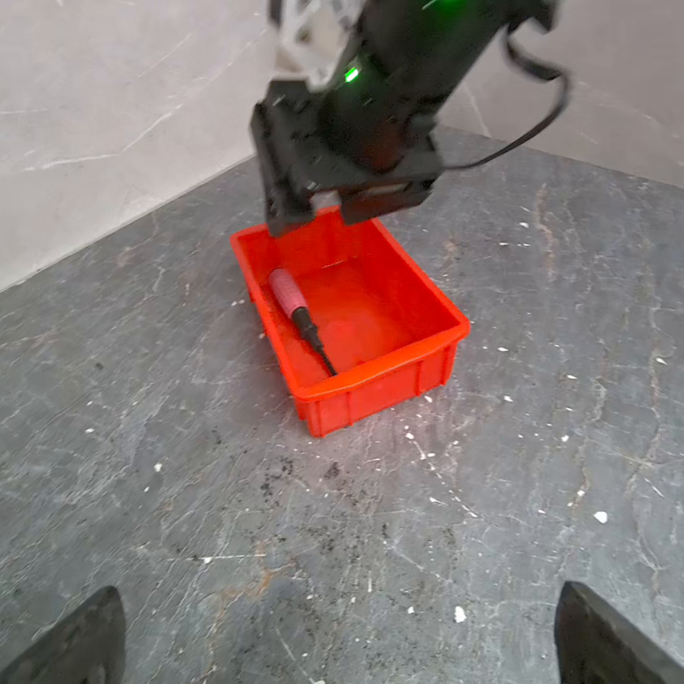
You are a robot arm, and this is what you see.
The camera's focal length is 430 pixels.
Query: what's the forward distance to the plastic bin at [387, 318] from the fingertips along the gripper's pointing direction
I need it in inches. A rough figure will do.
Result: 13 inches.
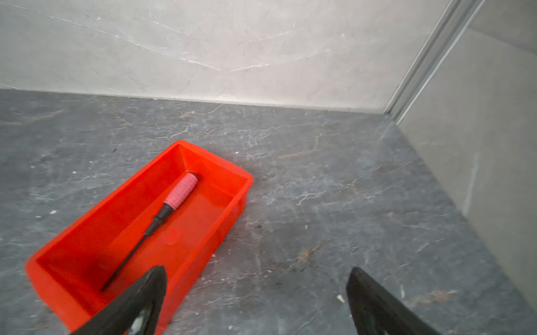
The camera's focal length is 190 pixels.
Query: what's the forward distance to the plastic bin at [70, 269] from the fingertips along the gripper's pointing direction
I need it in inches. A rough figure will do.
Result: 3 inches.
